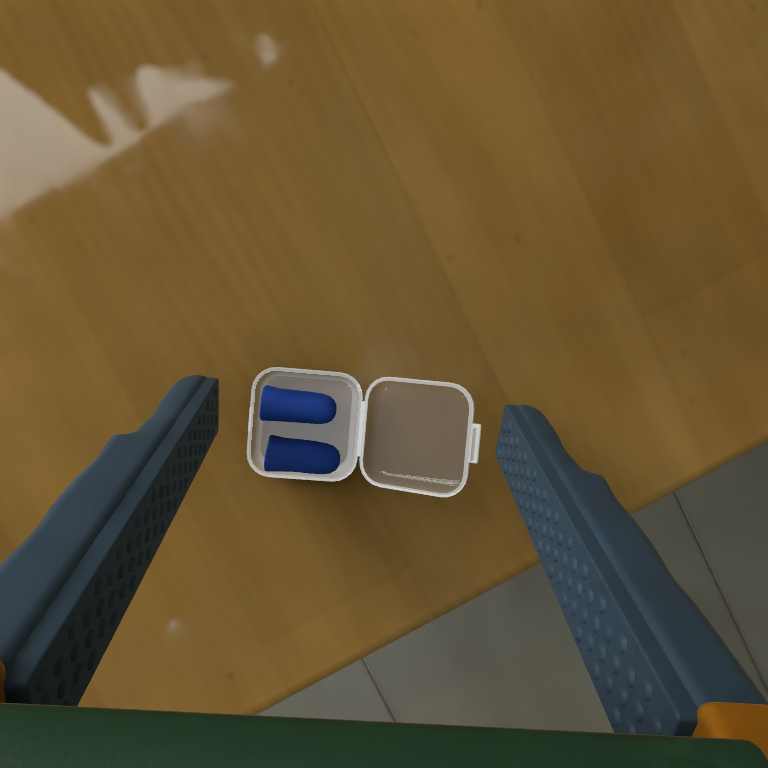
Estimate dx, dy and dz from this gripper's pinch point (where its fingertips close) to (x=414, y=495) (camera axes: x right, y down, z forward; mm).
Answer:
(17, 29, 32)

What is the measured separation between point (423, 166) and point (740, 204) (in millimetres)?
113

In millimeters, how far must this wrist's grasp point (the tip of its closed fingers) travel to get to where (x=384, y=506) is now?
46

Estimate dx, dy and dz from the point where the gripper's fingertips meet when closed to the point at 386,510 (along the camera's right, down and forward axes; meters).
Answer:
(0.007, 0.034, 0.032)

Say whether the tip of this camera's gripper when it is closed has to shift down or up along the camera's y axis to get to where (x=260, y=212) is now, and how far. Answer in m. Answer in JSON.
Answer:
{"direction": "up", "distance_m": 0.066}

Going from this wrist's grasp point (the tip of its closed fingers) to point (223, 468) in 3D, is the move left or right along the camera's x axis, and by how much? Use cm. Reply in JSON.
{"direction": "left", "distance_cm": 4.7}

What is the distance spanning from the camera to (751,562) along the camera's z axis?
101.6 centimetres

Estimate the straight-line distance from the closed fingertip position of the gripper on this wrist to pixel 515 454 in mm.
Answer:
45

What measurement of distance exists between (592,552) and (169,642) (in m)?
0.15

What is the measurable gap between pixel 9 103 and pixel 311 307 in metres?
0.11

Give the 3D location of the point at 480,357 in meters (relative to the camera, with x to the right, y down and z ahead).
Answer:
(0.033, -0.009, 0.199)

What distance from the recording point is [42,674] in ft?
0.24

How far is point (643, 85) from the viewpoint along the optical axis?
0.655ft

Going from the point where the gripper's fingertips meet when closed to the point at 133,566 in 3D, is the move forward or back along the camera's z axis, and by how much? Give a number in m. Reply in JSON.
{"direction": "back", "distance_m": 0.066}

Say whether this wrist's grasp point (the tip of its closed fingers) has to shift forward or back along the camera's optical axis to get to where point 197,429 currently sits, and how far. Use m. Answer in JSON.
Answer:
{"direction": "back", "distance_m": 0.028}

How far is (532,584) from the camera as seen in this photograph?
38.84 inches

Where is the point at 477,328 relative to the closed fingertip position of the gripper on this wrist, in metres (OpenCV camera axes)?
(0.039, -0.029, 0.031)

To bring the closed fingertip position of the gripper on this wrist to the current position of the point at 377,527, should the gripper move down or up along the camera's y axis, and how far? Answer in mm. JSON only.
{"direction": "down", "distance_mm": 40}

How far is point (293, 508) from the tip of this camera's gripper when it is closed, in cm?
5.0

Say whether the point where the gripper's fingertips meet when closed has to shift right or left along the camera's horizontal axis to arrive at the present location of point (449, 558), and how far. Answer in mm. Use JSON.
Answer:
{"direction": "right", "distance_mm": 29}
